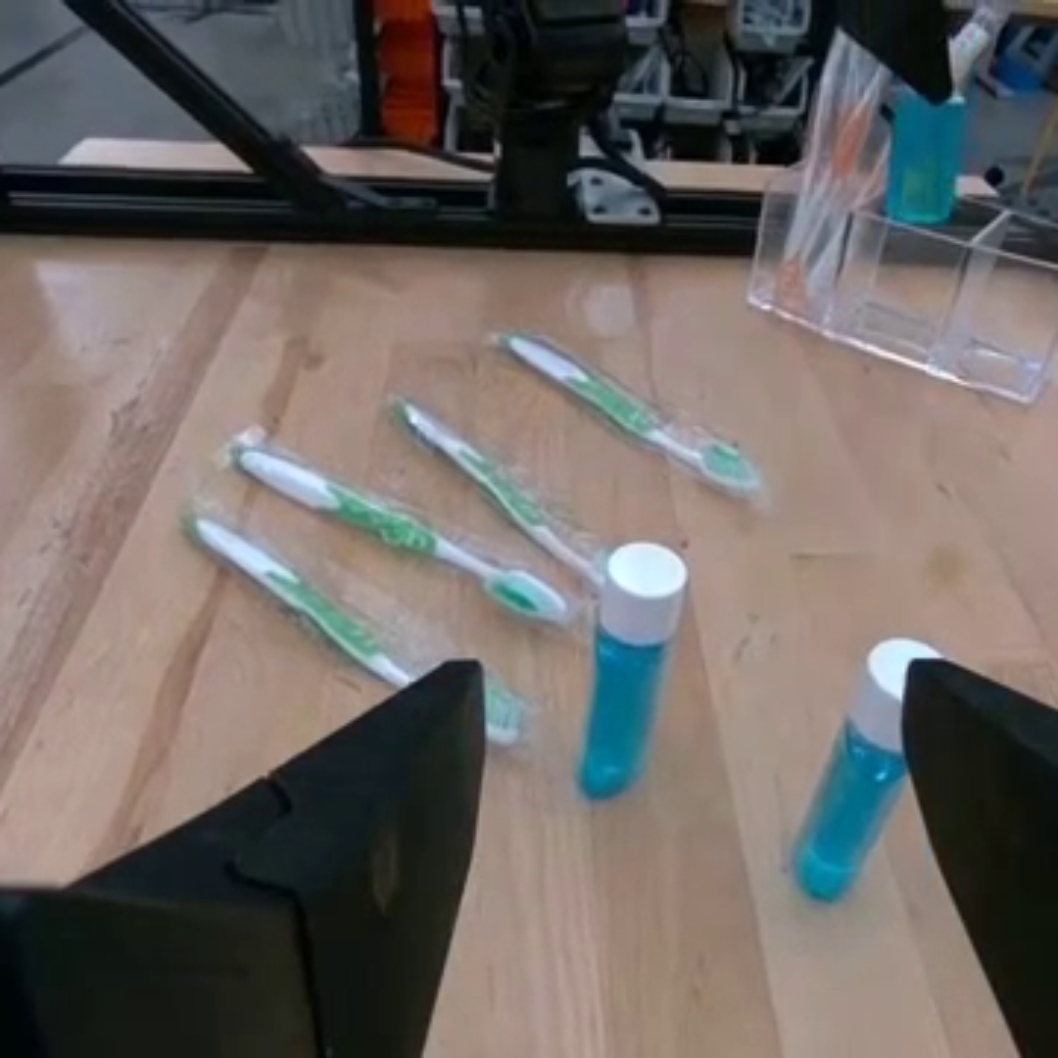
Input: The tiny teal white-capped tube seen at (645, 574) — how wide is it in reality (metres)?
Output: 0.021 m
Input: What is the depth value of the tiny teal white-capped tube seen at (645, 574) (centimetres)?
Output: 26.2 cm
